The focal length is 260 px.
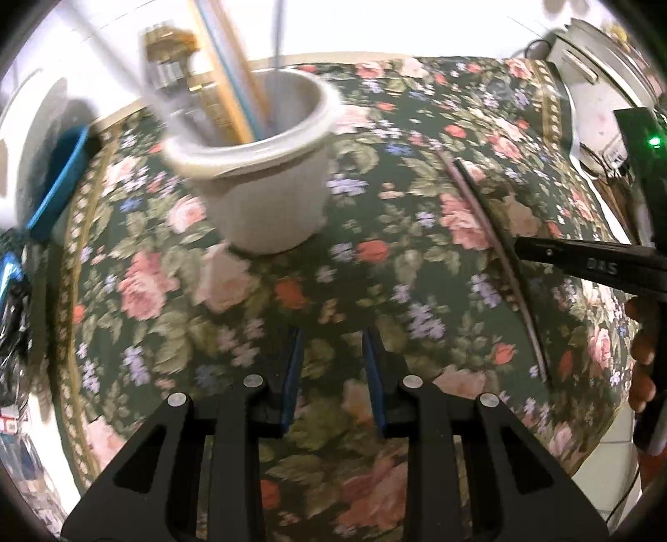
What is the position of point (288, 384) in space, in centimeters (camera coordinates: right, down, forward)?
(-1.5, 3.8, 7.8)

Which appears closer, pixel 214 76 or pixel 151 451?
pixel 151 451

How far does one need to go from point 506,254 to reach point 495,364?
9.5 centimetres

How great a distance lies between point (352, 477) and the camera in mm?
117

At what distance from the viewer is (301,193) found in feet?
0.42

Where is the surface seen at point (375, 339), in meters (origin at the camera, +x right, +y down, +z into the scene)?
(0.017, 0.030, 0.104)

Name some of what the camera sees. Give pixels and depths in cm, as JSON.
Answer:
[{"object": "cup", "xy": [267, 175], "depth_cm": 10.1}]

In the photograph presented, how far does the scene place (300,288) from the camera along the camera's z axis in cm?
16.3

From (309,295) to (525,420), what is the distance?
196 millimetres

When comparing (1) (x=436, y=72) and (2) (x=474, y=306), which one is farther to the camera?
(1) (x=436, y=72)

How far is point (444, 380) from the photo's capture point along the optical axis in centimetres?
14.4

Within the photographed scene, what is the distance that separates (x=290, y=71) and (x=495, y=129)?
0.30m

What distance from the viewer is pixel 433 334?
15.6 cm

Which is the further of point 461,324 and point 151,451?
point 461,324

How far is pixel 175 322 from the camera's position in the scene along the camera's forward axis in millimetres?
147

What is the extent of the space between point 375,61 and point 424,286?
1.072 feet

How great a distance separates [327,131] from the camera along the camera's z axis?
0.324 feet

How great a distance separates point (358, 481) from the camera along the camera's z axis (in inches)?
4.56
